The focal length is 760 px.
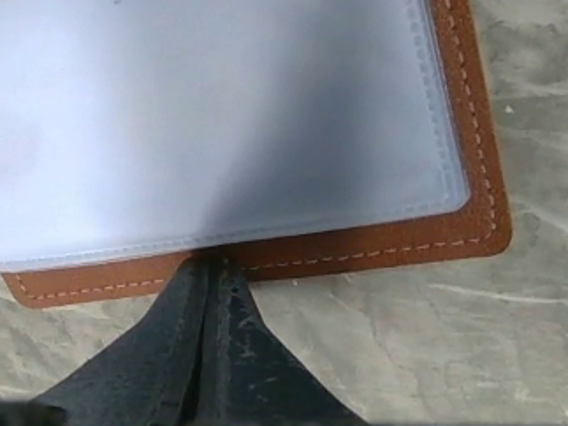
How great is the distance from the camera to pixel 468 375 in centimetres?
15.5

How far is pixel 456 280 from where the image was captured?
0.144 metres

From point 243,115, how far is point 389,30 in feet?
0.088

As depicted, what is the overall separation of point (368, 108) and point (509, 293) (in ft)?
0.156

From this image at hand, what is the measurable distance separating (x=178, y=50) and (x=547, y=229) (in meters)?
0.070

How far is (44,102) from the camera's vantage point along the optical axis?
127mm

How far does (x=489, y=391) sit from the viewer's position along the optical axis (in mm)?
157

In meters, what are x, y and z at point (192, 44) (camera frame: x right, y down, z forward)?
(-0.014, -0.026, 0.118)

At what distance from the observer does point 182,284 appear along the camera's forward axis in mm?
125

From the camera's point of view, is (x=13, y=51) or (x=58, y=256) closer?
(x=13, y=51)

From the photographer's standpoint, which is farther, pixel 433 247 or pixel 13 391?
pixel 13 391

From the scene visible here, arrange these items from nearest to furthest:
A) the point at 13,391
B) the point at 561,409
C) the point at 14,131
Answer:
the point at 14,131 → the point at 561,409 → the point at 13,391

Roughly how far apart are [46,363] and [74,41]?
0.090 metres

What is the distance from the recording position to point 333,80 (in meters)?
0.119

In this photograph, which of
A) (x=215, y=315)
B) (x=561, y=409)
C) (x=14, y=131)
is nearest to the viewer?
(x=215, y=315)

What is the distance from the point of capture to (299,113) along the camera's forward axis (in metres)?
0.122

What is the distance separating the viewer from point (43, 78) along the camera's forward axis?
0.409ft

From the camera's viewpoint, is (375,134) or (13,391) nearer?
(375,134)

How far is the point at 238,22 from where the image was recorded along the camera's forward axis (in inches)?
4.53

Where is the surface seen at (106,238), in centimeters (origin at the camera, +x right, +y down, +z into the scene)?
(-3.3, 0.5, 14.1)

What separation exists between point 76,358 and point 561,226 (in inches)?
4.34

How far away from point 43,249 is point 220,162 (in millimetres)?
43

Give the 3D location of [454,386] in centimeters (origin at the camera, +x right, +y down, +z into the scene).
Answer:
(3.5, 3.5, 15.8)
